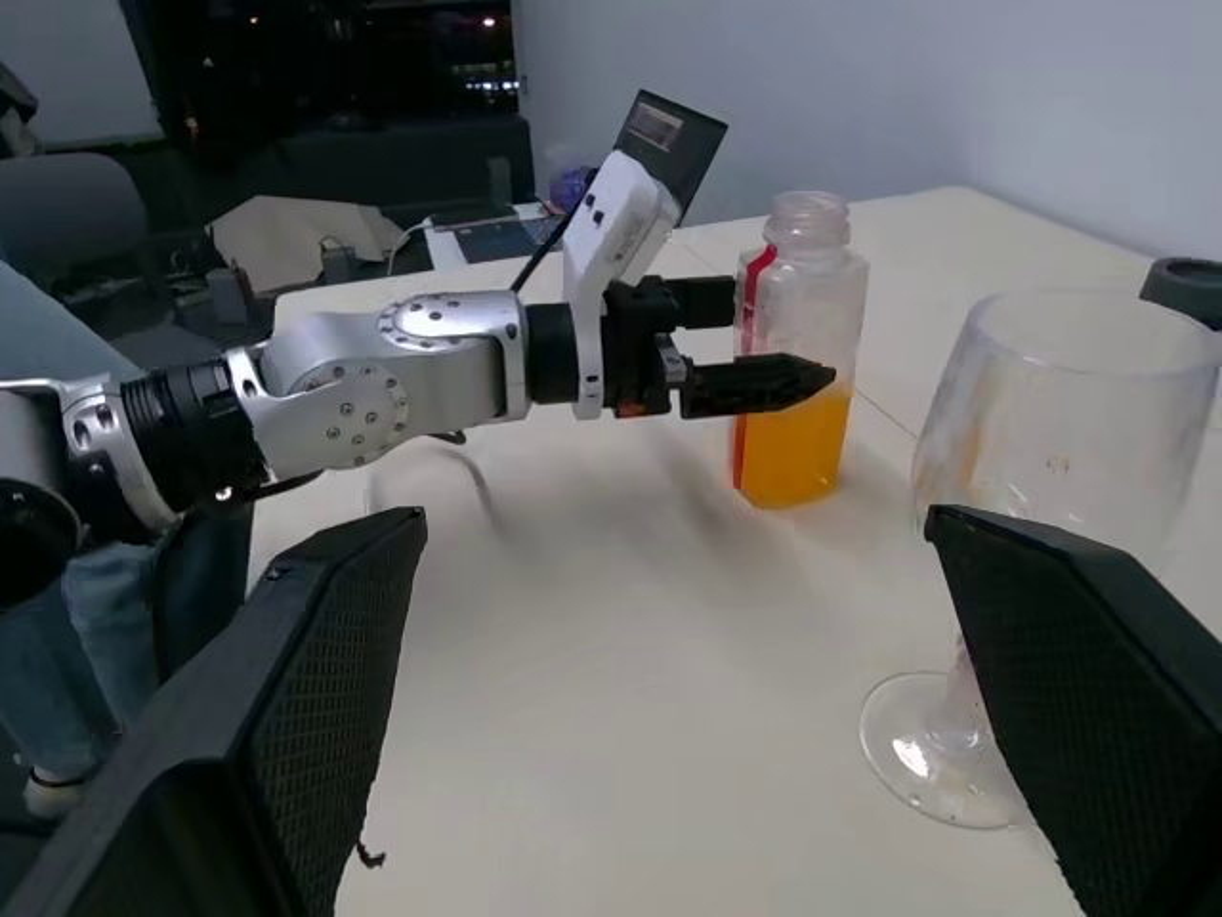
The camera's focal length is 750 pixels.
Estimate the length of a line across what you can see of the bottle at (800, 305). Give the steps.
Actual size ≈ 16.0 cm
Edges: (778, 508), (813, 192)
Apparent size = √((813 - 778)² + (508 - 192)²) = 318 px
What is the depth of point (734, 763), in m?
0.28
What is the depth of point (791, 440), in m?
0.39
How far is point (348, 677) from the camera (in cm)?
7.4
